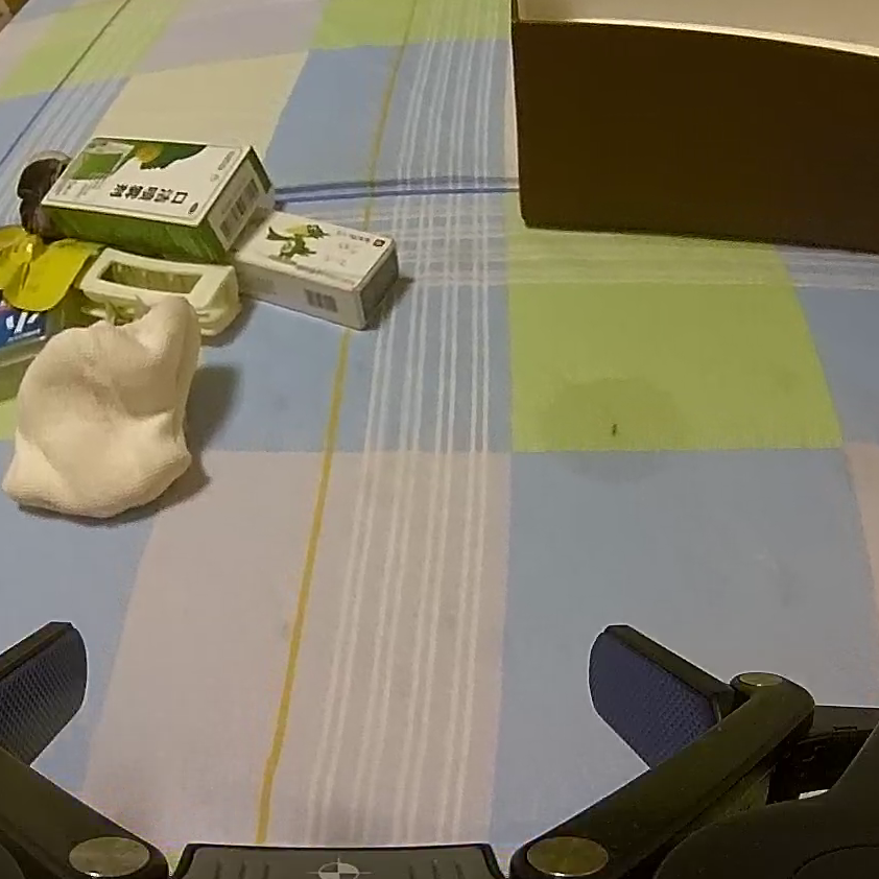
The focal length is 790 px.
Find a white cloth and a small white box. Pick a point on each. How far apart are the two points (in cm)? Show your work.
White cloth: at (104, 410), depth ≈ 31.6 cm
Small white box: at (319, 266), depth ≈ 35.9 cm
Difference across the image ≈ 11.2 cm
Depth difference = 35.9 − 31.6 = 4.3 cm
Distance = √(difference across the image² + depth difference²) = √(11.2² + 4.3²) = 12.0 cm
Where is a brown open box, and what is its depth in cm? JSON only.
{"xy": [800, 139], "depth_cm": 30.0}
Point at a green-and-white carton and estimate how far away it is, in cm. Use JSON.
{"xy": [158, 202], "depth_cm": 36.4}
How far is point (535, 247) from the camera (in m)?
0.38
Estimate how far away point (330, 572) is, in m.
0.30
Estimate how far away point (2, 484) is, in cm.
32.9
